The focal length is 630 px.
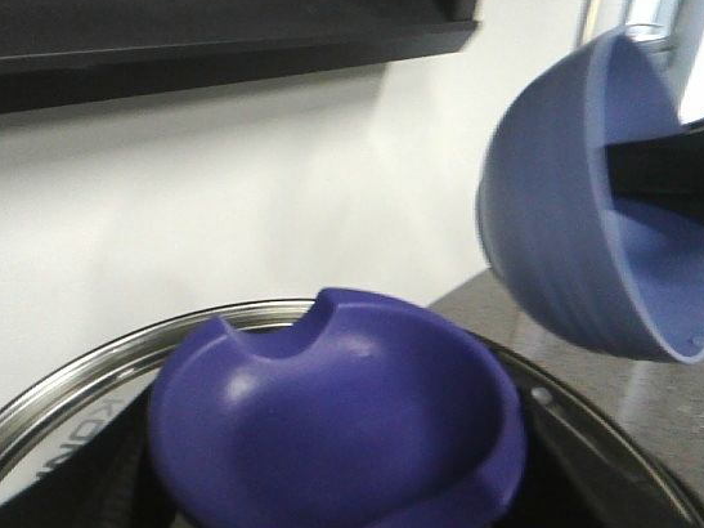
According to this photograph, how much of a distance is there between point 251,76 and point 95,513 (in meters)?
0.287

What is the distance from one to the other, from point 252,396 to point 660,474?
0.105 metres

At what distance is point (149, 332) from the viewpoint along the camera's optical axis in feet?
0.598

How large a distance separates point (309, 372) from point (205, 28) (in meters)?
0.244

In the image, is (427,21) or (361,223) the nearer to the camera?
(427,21)

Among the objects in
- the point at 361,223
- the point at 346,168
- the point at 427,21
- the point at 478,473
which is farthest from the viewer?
the point at 361,223

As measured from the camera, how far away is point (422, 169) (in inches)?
24.47

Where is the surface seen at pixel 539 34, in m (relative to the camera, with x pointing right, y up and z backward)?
(0.209, 0.256, -0.710)

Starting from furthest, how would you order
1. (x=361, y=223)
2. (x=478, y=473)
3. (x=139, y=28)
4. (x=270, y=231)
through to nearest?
(x=361, y=223) > (x=270, y=231) > (x=139, y=28) > (x=478, y=473)

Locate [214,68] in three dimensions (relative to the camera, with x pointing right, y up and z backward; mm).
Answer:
(-68, 97, -312)

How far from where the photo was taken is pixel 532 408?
110mm

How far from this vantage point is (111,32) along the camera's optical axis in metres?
0.270

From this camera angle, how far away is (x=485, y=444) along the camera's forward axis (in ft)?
0.331

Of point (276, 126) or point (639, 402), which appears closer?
point (276, 126)

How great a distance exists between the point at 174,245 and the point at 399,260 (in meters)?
0.288

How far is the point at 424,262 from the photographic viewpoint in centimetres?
69.3

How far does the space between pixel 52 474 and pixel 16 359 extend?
328 millimetres

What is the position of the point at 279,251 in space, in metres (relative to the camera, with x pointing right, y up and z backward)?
(-0.057, 0.010, -0.500)

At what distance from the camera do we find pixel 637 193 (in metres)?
0.358

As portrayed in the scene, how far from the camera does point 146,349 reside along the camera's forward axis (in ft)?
0.588

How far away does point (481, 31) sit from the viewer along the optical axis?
616 millimetres

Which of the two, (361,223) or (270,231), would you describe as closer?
(270,231)

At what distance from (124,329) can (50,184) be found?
0.366ft
